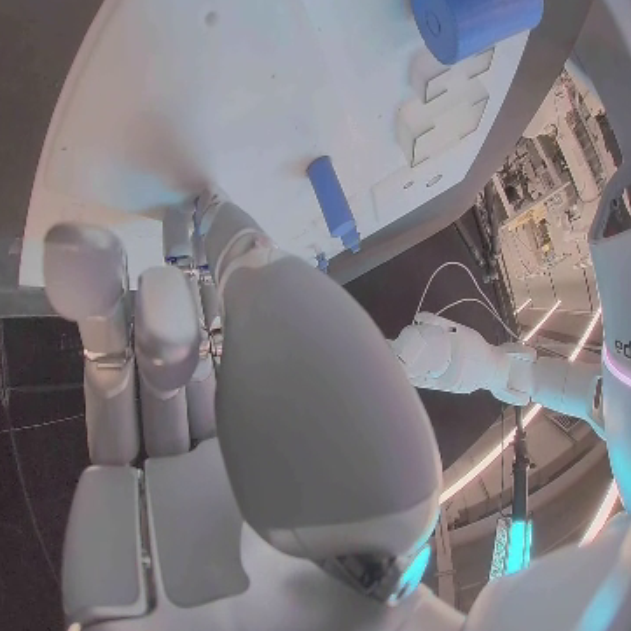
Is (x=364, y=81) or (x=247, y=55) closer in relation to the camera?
(x=247, y=55)

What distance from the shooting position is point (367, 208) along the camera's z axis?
0.860 ft

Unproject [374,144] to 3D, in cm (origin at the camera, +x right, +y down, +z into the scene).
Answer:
(4.9, -10.2, 16.0)

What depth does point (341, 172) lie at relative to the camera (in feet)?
0.581

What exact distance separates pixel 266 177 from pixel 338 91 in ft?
0.214

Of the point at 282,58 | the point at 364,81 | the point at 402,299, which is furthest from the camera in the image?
the point at 402,299

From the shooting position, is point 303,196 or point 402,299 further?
point 402,299

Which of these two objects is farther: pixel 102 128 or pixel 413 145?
pixel 413 145

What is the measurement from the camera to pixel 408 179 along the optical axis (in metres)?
0.225

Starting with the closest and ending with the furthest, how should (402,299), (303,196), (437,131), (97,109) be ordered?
1. (97,109)
2. (437,131)
3. (303,196)
4. (402,299)

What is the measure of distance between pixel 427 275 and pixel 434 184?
1.695 feet

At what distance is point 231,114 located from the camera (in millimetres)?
88

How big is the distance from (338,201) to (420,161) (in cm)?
9.3

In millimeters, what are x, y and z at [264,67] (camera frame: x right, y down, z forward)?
(-17, -84, 75)

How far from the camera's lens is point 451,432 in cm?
114.8

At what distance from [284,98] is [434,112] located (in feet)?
0.332

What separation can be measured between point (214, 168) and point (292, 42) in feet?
0.229

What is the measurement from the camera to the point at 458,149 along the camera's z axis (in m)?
0.217

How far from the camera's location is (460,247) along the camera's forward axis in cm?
72.9

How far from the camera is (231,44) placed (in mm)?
60

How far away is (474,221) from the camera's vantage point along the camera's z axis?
730 millimetres

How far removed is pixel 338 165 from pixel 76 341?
2.587ft

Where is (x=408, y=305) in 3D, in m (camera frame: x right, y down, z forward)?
(0.309, -0.024, 0.763)
